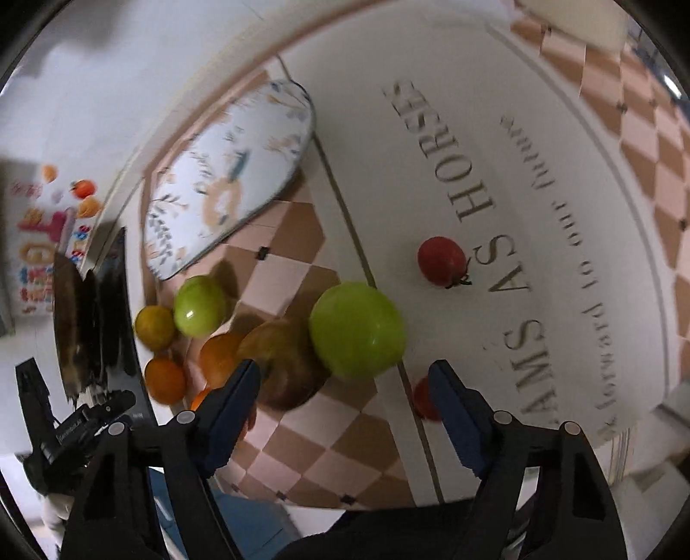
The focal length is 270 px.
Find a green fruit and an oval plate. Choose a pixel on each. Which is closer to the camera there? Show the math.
Green fruit: at (355, 325), depth ≈ 14.1 cm
Oval plate: at (248, 154), depth ≈ 22.7 cm
Comparison: 14.1 < 22.7
Closer to the camera: green fruit
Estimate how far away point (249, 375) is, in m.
0.097
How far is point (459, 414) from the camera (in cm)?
7.7
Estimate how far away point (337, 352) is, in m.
0.145
